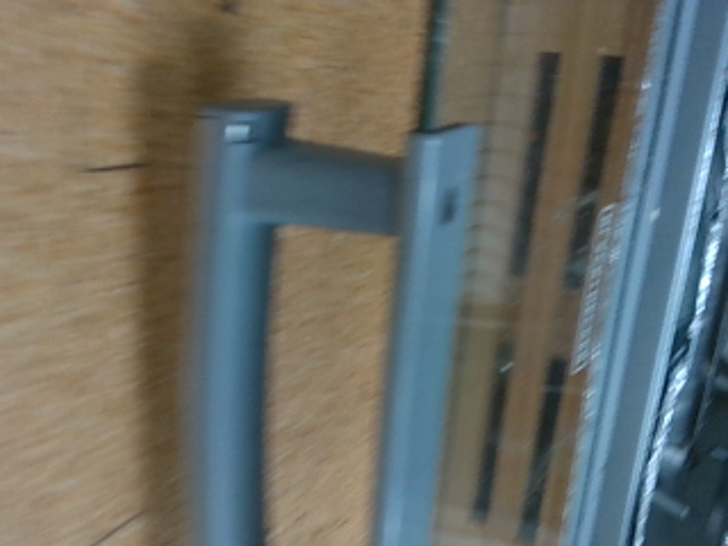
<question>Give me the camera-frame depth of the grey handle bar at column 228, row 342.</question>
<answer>approximately 5.6 inches</answer>
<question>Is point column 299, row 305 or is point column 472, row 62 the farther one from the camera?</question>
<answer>point column 472, row 62</answer>
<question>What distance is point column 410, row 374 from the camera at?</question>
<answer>approximately 5.0 inches</answer>
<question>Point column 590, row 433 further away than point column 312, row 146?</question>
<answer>yes</answer>
